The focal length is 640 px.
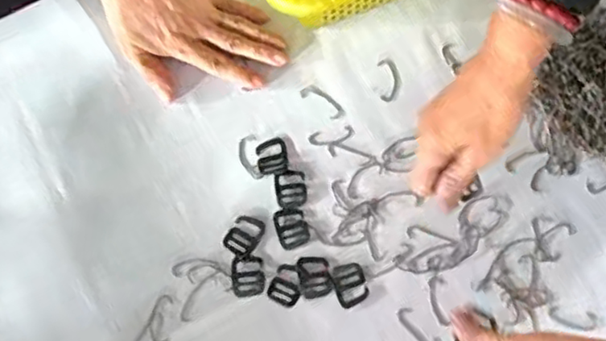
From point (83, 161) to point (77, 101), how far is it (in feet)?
0.180

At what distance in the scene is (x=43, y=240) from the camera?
1.800 ft

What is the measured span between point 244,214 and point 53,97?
20.2cm

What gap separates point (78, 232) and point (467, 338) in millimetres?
325

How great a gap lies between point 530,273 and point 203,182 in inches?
10.96

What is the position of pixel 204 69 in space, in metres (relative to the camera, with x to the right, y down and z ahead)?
(-0.085, -0.088, 0.562)

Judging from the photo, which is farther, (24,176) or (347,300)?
(24,176)

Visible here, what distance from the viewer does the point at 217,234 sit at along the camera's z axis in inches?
20.99

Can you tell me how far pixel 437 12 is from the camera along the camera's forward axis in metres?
0.571

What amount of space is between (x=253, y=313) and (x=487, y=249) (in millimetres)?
193

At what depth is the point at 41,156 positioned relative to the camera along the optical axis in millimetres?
569

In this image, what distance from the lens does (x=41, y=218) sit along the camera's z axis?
0.554 meters

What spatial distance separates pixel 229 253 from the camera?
52.8cm

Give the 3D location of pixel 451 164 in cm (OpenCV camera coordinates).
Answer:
(10.3, -0.4, 43.8)

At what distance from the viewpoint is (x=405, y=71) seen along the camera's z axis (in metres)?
0.561

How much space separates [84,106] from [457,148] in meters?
0.332

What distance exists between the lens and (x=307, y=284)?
0.514 m

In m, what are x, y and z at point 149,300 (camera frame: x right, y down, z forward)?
(-0.121, 0.103, 0.527)

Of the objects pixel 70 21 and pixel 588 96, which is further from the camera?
pixel 70 21

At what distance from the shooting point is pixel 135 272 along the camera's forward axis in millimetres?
535

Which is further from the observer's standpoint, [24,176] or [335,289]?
[24,176]
